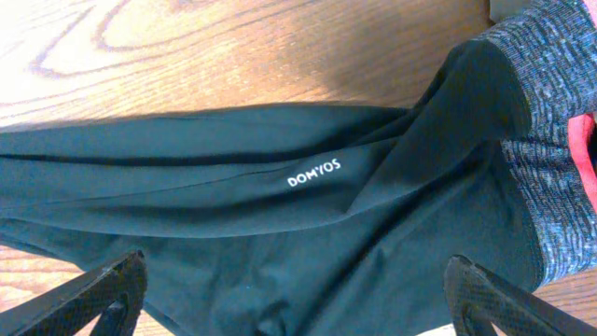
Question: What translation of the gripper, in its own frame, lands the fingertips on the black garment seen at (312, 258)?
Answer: 0.5 inches right, then 3.7 inches down, then 4.5 inches forward

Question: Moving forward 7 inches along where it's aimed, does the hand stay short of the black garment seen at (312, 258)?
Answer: no

